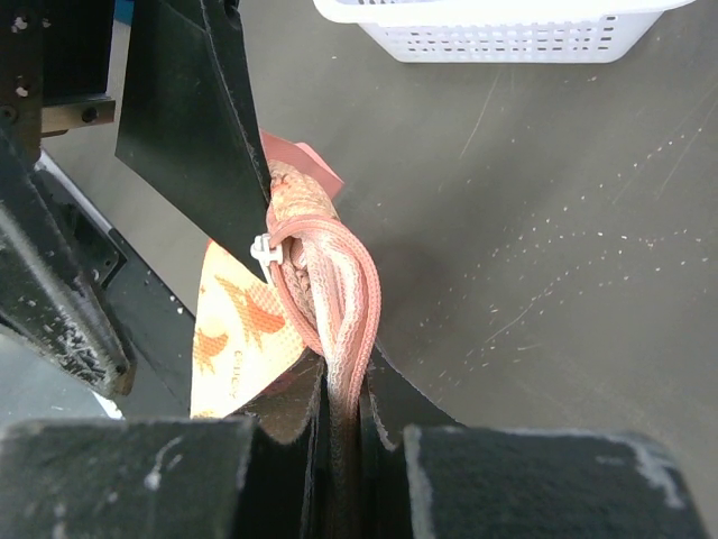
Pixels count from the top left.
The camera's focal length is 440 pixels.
Input: Which one is more in the foreground, point (652, 179) or point (175, 284)?
A) point (652, 179)
B) point (175, 284)
Output: A)
Input: what is distance between point (141, 294) and point (680, 357)
A) 30.5 inches
B) 18.4 inches
C) 11.2 inches
Output: B)
Input: Distance, point (175, 284) to point (426, 373)?
A) 51.5 inches
B) 10.5 inches
C) 17.8 inches
D) 30.3 inches
Output: B)
Input: Determine the distance from point (551, 405) to point (367, 298).
A) 10.6 inches
B) 1.7 inches
C) 5.8 inches
D) 3.2 inches
Output: A)
Input: If I'm looking through this camera, how far away is point (680, 357)?
A) 5.9 inches
B) 11.4 inches
C) 1.6 inches
D) 3.1 inches
Output: B)
Input: I'm trying to tell which is farther from the camera, point (551, 405) or point (141, 294).
A) point (551, 405)
B) point (141, 294)
Output: B)
Input: For this image, determine the depth of point (426, 373).
A) 3.9 inches
B) 13.5 inches
C) 5.9 inches
D) 8.9 inches
Output: B)
